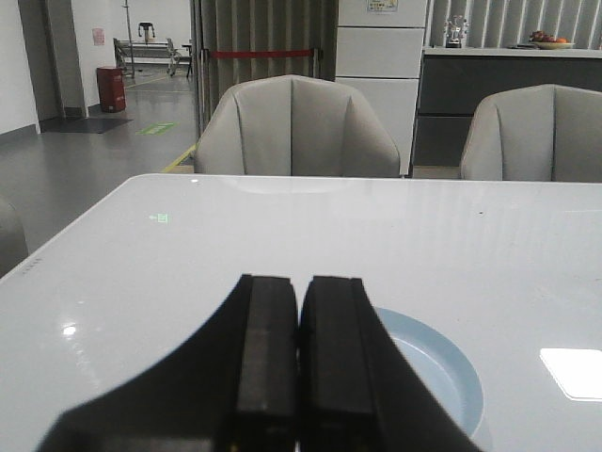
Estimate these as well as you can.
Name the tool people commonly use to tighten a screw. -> A screwdriver.
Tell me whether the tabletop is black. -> No, it is white.
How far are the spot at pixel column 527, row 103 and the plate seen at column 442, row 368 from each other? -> 86.3 centimeters
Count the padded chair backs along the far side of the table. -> There are two padded chair backs along the far side.
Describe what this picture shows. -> A dark two-fingered gripper is held over a round light-blue object on a glossy white table, with padded beige chairs and a room with cabinets behind it.
